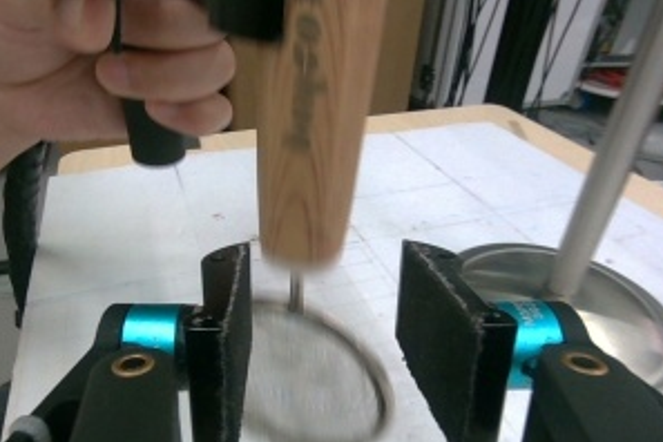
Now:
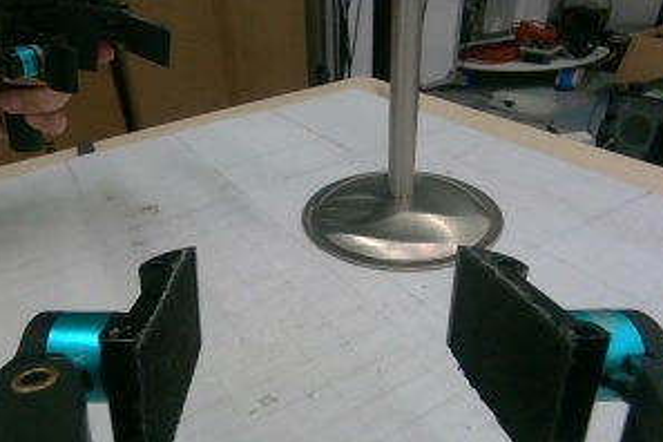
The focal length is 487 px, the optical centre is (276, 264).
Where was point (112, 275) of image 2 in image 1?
hidden
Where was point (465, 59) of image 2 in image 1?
[585, 80]
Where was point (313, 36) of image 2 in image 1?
[426, 35]
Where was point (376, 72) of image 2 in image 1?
[491, 87]
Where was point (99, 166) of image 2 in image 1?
[207, 171]
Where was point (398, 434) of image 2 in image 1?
out of view
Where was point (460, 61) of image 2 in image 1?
[580, 82]
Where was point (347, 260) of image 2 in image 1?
hidden
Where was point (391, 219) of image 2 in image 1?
hidden
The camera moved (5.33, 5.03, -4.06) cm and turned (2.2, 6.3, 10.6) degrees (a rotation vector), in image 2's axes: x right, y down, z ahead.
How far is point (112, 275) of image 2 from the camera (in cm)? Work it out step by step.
Match in image 1: hidden, so can't triangulate
Depth by eye ≈ 34.3 cm
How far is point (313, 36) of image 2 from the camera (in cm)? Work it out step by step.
Match in image 1: (426, 35)
Lens distortion: small
With the camera's turn undone = (426, 35) rotated by (-2.2, -6.3, -10.6) degrees = (327, 44)
Parallax in x = 327 − 313 = 14 px
Pixels from centre = 327 − 276 = 51 px
Depth = (focal length × move right − pixels from centre × move ahead) ÷ parallax = (487 × 5.33 − 51 × (-4.06)) ÷ 14 = (2595.71 − (-207.06)) ÷ 14 = 2802.77 ÷ 14 = 200.2 cm
